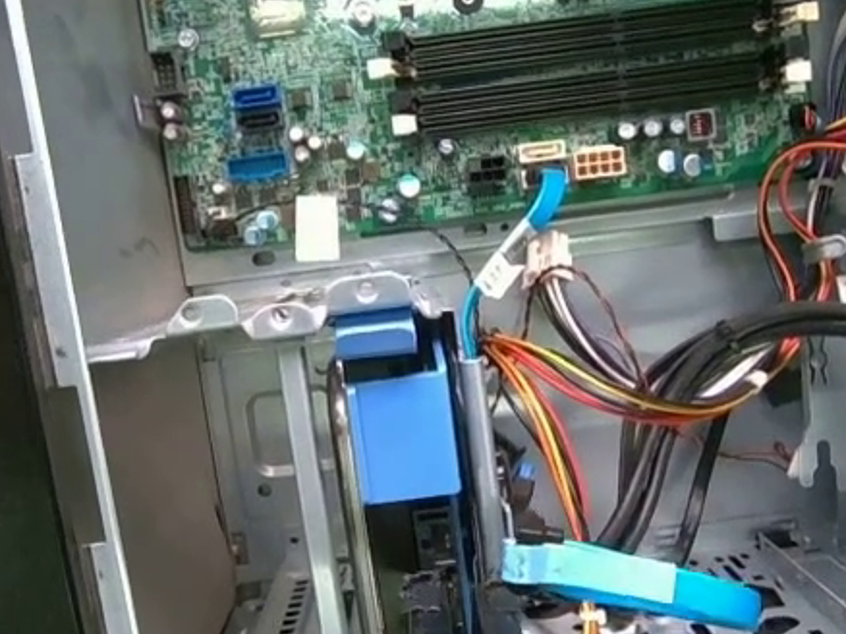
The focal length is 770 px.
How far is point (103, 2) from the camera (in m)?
0.249
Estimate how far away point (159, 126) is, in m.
0.286
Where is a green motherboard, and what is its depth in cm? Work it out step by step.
Position in the image: (385, 35)
Endpoints: (154, 56), (798, 0)
Apparent span = sqrt((798 - 154)**2 + (56 - 0)**2) = 646 px
Real span ~ 23.5 cm
Distance = focal length * real span / apparent span = 770 * 23.5 / 646 = 28.0 cm
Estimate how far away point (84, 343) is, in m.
0.150
